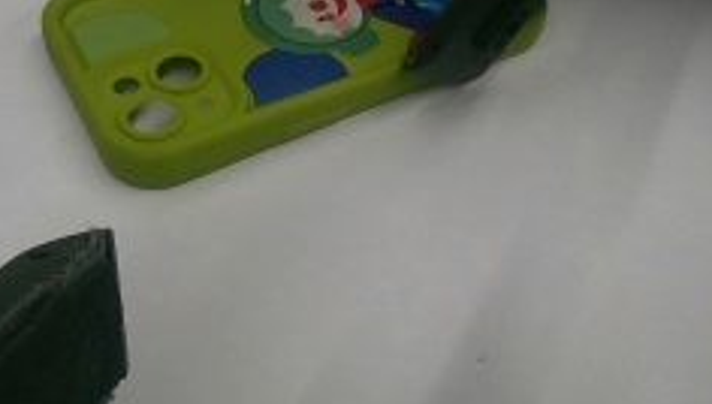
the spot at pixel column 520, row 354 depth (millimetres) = 154
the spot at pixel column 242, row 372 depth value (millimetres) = 145
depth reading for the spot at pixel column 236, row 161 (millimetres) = 178
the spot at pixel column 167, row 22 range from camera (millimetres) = 195
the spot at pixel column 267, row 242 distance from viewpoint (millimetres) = 165
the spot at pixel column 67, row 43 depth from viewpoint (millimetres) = 183
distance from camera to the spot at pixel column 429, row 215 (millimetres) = 176
